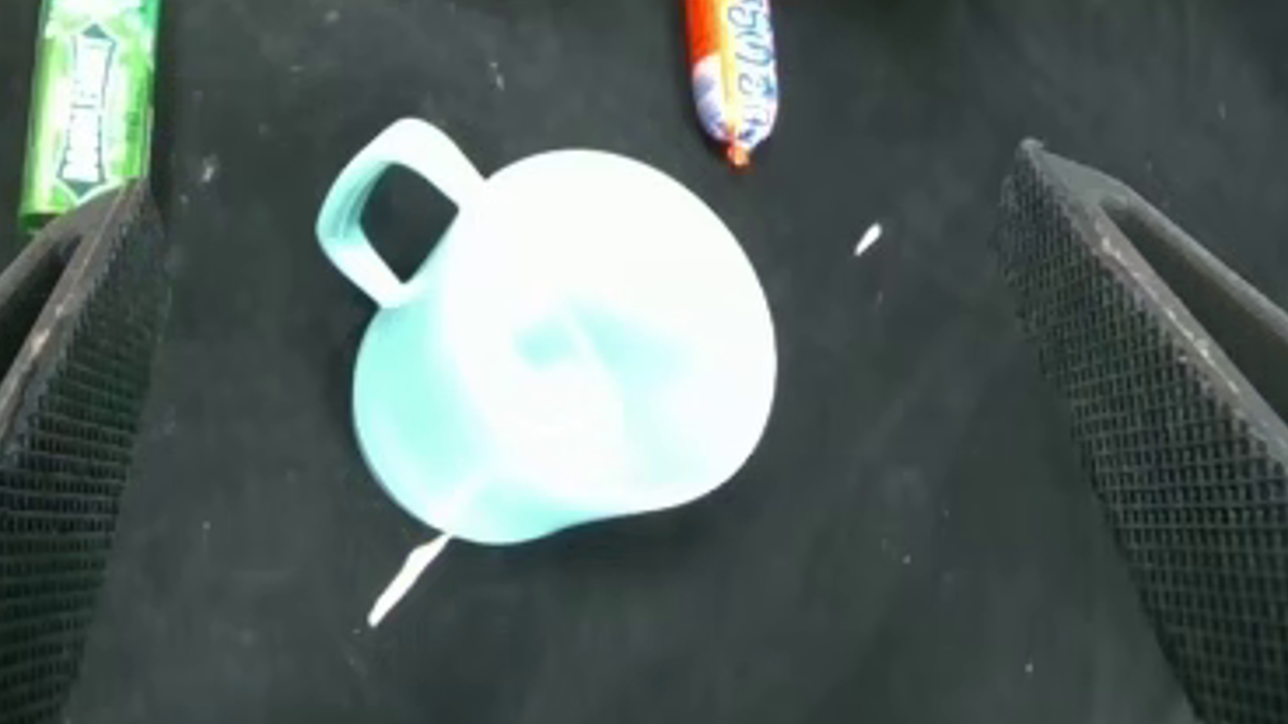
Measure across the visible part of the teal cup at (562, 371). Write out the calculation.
Real size ≈ 7.5 cm
Edges: (523, 162), (590, 519)
Size in the image = √((590 - 523)² + (519 - 162)²) = 363 px
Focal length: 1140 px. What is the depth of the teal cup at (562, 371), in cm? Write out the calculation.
Depth = focal length · real size / size in the image = 1140 · 7.5 / 363 = 23.6 cm
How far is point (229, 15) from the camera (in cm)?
33.3
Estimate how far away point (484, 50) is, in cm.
36.4
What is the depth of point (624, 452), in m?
0.232
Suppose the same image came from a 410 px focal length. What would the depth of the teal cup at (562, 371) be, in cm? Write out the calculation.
Depth = focal length · real size / size in the image = 410 · 7.5 / 363 = 8.5 cm
